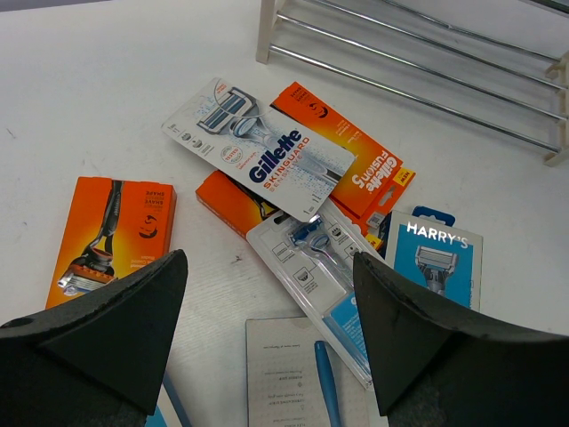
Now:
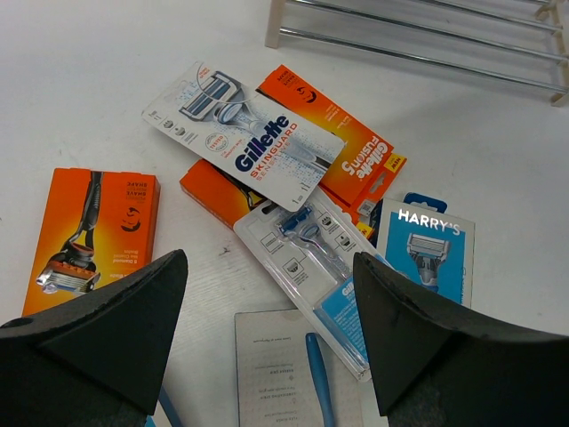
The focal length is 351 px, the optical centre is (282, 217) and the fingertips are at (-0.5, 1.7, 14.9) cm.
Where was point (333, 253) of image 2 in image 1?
[343, 263]
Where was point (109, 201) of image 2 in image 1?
[128, 209]
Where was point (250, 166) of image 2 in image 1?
[263, 178]
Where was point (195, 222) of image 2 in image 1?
[209, 231]
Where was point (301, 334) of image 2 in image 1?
[310, 341]
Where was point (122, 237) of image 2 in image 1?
[139, 243]
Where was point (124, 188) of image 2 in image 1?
[142, 196]
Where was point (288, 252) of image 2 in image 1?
[299, 261]
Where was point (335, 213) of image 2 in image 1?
[345, 225]
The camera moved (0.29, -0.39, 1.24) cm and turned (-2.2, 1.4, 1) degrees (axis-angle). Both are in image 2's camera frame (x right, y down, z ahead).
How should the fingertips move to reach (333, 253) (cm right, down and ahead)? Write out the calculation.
Same point in image 1: (343, 263)
Lens distortion: small
Corrected for the turn = (343, 263) rotated by (2.2, -1.4, -1) degrees = (335, 248)
Parallax in y = 248 - 253 = -5 px, too small to triangulate
Depth by eye: about 35.7 cm
Right of the camera = (x - centre x) * depth / focal length = (333 - 282) * 35.7 / 351 = 5.2 cm
Down from the camera = (y - centre y) * depth / focal length = (253 - 217) * 35.7 / 351 = 3.7 cm
From the fingertips = (right, down, depth) - fingertips = (5.2, 3.7, 35.7) - (-0.5, 1.7, 14.9) = (5.7, 2.0, 20.8) cm
Is that point where the fingertips would close? no
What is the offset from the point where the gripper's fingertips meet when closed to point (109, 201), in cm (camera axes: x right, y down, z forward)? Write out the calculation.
Same point in image 1: (128, 209)
Lens distortion: small
Corrected for the turn = (128, 209) rotated by (2.2, -1.4, -1) degrees = (117, 198)
Parallax in x = 117 - 109 = 8 px, too small to triangulate
Depth by eye: about 34.9 cm
Right of the camera: about -17.4 cm
Down from the camera: about -1.6 cm
From the fingertips = (right, down, depth) - fingertips = (-17.4, -1.6, 34.9) - (-0.5, 1.7, 14.9) = (-16.9, -3.3, 20.0) cm
Is that point where the fingertips would close? no
